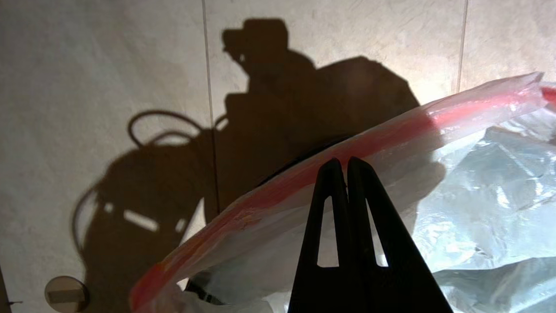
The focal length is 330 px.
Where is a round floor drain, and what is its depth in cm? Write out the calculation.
Position in the image: (66, 290)
Opposite edges: (45, 295), (88, 295)
Size in pixels = 88 − 45 = 43 px
Real size ≈ 5.9 cm
Depth = focal length × real size ÷ size in pixels = 330 × 5.9 ÷ 43 = 45.3 cm
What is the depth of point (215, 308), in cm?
14.2
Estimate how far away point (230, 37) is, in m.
0.389
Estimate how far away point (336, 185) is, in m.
0.113
